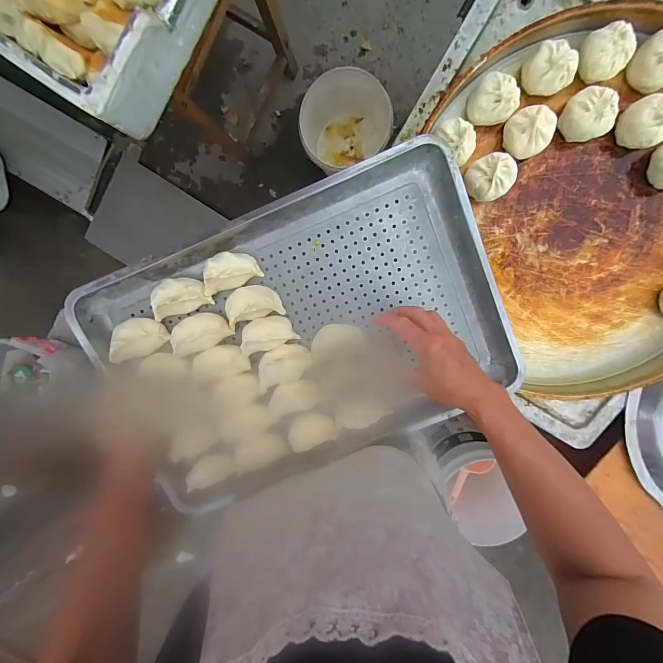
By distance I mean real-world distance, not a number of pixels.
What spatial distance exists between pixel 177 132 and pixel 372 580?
1.491m

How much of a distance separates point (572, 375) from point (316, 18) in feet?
4.361

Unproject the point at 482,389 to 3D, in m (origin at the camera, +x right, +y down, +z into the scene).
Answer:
(0.173, 0.067, 0.380)

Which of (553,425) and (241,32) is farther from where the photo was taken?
(241,32)

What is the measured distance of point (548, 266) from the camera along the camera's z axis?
552 millimetres

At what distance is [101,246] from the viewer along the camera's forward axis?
135.6 cm

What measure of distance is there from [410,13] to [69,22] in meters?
1.069

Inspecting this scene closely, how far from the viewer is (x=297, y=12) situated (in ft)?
3.656

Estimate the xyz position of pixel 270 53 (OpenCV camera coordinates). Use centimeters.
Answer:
(-20.2, -91.9, 110.1)

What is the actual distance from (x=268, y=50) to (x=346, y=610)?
1427mm

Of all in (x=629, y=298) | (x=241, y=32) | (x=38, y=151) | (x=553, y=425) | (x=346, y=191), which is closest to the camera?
(x=346, y=191)

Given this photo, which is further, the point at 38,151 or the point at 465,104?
the point at 38,151

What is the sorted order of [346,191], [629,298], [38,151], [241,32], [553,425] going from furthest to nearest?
[38,151] → [241,32] → [553,425] → [629,298] → [346,191]

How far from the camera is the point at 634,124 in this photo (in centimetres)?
47.1

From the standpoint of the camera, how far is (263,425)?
1.758ft

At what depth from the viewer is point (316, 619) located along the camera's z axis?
7.51 inches

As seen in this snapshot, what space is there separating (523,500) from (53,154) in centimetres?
173.4

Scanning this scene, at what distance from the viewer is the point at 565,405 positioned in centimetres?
63.7

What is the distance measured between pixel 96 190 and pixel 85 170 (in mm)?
75

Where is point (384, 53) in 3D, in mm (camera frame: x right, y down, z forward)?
(180, -940, 1127)

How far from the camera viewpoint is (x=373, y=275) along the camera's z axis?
52.4 centimetres

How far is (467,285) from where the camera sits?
51.5cm

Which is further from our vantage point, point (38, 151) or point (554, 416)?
point (38, 151)
